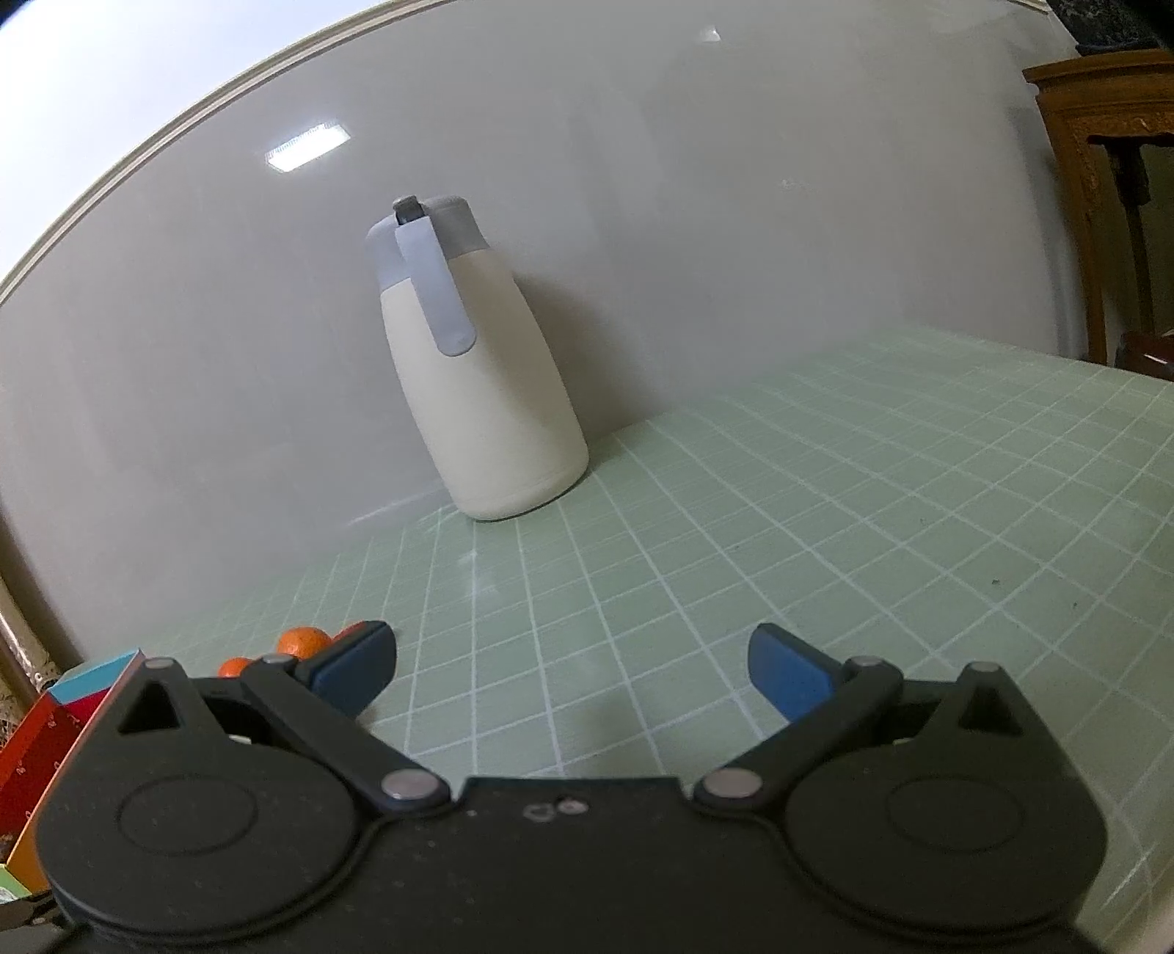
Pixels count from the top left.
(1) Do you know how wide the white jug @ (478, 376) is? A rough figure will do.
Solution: 12 cm
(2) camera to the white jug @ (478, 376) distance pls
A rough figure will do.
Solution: 40 cm
